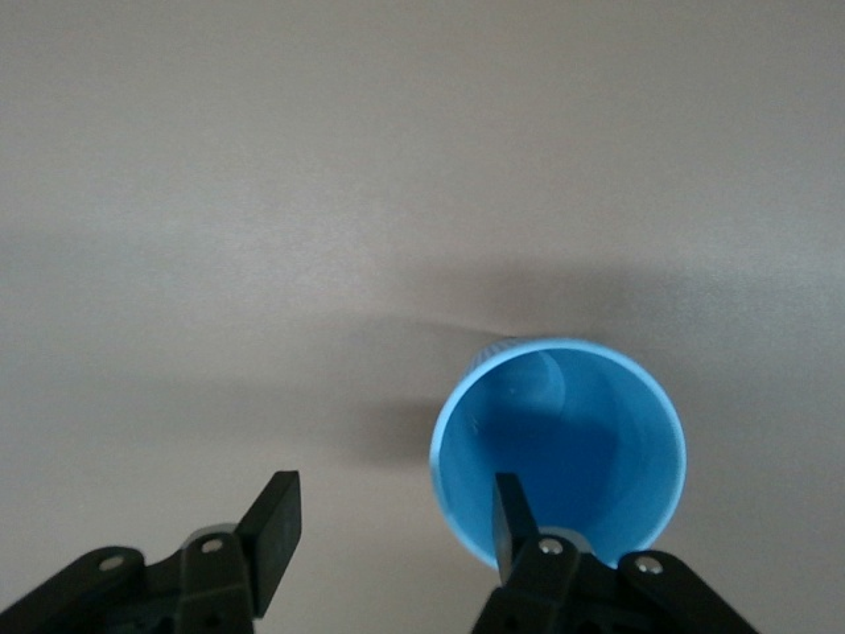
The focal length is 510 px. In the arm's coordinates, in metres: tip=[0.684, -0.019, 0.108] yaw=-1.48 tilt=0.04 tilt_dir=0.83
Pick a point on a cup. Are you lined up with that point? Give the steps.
Cup: at (581, 436)
Where the gripper would land: (412, 428)
Error right in the image: about 0.081 m
Error up in the image: about 0.003 m
Image right, in the arm's axes = (cos(yaw), sin(yaw)) = (cos(-1.48), sin(-1.48)) = (0.091, -0.996)
Image up, in the arm's axes = (-sin(yaw), cos(yaw)) = (0.996, 0.091)
Move = error right * image right + error up * image up = 0.081 * (0.091, -0.996) + 0.003 * (0.996, 0.091) = (0.010, -0.080) m
New position = tip + move = (0.684, -0.019) + (0.010, -0.080) = (0.694, -0.099) m
Distance to move = sqrt(0.010^2 + (-0.080)^2) = 0.081 m
Lined up (within 0.02 m)? 0.081 >= 0.02, so no
